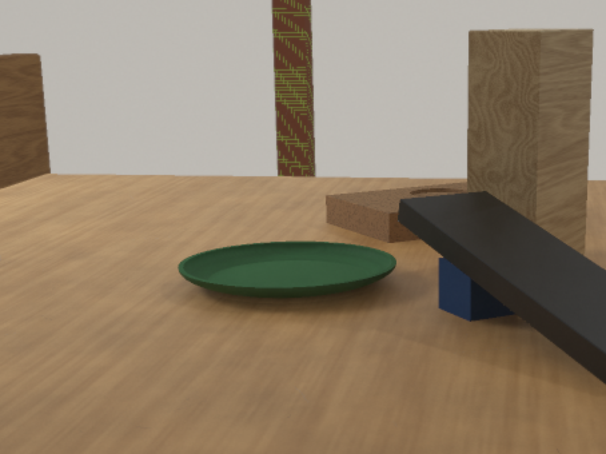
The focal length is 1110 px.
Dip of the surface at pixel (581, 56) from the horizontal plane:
90°
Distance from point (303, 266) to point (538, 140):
7.0 in
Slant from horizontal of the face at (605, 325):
13°
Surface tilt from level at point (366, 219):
90°
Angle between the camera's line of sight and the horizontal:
10°
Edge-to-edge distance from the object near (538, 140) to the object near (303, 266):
1.8 in
